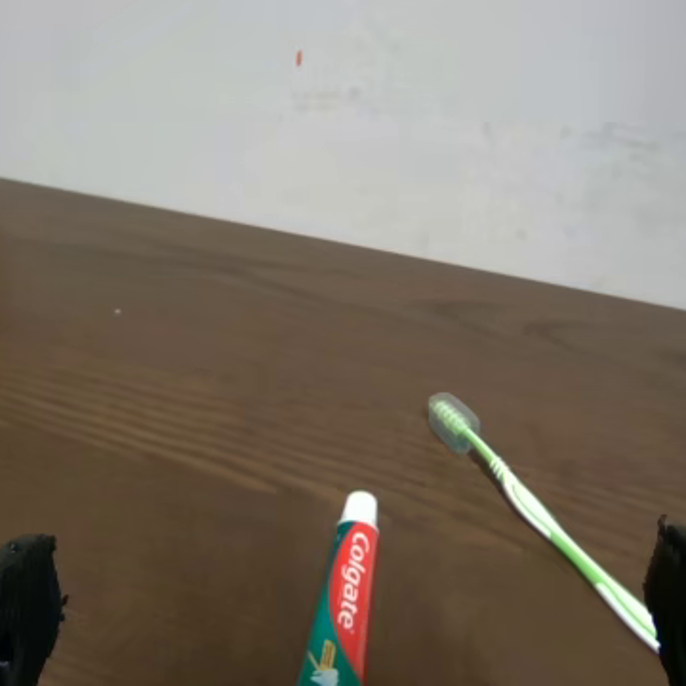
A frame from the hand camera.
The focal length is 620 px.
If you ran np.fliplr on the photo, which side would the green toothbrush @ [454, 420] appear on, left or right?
left
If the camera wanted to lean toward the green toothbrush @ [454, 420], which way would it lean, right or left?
right
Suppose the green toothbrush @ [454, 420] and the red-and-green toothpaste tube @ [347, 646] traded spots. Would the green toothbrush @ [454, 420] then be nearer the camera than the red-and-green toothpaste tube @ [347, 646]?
yes
